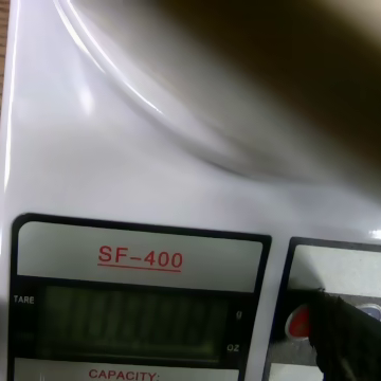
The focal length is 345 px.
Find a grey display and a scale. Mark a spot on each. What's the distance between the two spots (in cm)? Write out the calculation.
Grey display: at (125, 318), depth ≈ 9.3 cm
Scale: at (134, 158), depth ≈ 8.7 cm
Difference across the image ≈ 4.3 cm
Depth difference = 9.3 - 8.7 = 0.6 cm
Total distance = sqrt(difference across the image^2 + depth difference^2) = sqrt(4.3^2 + 0.6^2) = 4.3 cm
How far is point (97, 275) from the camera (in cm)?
9.1
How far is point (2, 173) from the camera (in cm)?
8.8
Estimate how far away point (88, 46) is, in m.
0.085
